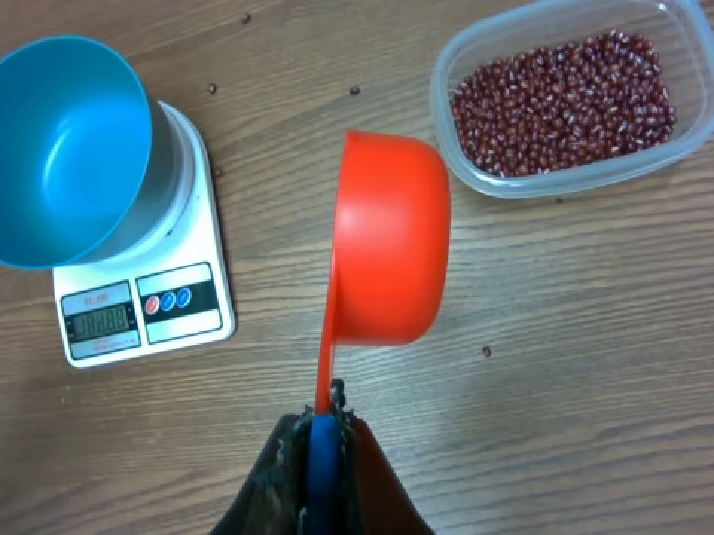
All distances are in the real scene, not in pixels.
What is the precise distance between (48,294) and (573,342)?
439 mm

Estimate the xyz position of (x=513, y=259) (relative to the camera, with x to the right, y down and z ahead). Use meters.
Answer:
(0.114, -0.006, 0.357)

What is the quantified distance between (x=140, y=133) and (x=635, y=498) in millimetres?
446

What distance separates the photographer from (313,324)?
377 mm

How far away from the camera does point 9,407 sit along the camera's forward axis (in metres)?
0.417

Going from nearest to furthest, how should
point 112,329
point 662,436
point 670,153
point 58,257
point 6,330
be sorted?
point 670,153 < point 662,436 < point 58,257 < point 112,329 < point 6,330

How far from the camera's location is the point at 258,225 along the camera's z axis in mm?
396

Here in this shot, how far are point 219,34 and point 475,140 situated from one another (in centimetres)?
25.8

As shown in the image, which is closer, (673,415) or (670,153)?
(670,153)

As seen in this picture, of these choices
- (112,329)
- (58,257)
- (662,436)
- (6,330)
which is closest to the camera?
(662,436)

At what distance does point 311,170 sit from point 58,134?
213 mm

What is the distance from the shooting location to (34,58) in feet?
1.118

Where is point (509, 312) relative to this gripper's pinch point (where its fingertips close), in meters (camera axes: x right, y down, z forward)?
(0.114, -0.002, 0.258)

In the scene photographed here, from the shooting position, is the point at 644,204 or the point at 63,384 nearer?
the point at 644,204

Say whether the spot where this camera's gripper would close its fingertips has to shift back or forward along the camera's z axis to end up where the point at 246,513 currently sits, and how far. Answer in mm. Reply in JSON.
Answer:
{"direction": "back", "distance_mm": 37}

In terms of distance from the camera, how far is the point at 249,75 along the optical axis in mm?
415

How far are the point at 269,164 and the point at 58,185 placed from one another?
17.8 centimetres

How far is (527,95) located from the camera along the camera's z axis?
32.7cm

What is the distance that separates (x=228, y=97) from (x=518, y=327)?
12.00 inches

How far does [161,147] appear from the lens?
323 millimetres

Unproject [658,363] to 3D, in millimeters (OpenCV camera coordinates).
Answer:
(202, 64, 331)

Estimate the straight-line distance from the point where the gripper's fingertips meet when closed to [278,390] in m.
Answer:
0.293

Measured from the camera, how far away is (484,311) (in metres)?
0.356

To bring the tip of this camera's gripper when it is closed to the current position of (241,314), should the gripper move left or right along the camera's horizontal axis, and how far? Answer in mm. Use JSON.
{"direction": "left", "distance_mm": 90}

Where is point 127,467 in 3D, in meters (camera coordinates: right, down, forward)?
(-0.190, 0.166, 0.391)

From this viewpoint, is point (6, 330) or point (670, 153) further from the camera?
point (6, 330)

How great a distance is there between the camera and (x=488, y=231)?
362mm
